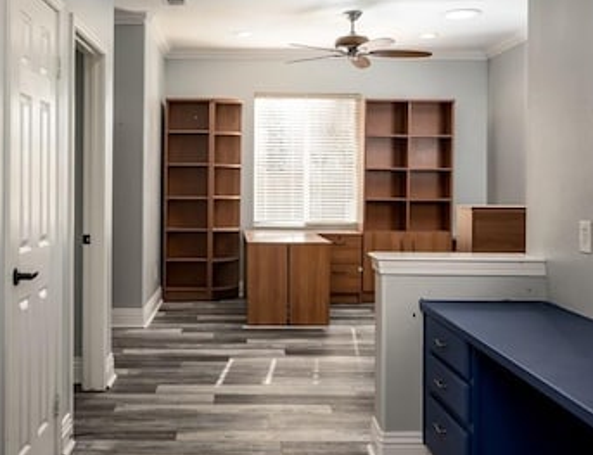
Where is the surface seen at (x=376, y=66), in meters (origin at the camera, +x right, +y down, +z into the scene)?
(0.92, -1.86, 7.79)

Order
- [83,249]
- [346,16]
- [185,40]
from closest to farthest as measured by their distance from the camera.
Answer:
[83,249] → [346,16] → [185,40]

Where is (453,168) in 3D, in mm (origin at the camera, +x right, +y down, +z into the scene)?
(1809, -680, 7794)

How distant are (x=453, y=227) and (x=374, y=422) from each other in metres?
4.67

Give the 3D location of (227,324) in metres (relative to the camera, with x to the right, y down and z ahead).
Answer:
(-0.63, 0.89, 6.34)

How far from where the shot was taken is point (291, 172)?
789cm

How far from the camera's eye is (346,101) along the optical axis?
7.85 metres

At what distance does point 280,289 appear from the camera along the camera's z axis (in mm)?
6284

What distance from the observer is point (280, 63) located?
7.80 m

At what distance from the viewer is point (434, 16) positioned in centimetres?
604

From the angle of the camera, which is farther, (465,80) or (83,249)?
(465,80)

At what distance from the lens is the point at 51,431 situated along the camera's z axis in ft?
10.4

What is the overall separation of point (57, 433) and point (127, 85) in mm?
3613

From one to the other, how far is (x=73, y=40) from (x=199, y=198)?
4245mm

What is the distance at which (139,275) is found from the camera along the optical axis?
606 centimetres

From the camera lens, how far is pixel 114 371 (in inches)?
186

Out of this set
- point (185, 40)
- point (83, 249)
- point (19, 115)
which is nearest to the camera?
point (19, 115)

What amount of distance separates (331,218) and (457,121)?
6.05ft

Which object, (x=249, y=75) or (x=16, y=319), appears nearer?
(x=16, y=319)

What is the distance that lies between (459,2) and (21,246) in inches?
167

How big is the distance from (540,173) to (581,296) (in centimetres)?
66

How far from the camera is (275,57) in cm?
777

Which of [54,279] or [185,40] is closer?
[54,279]
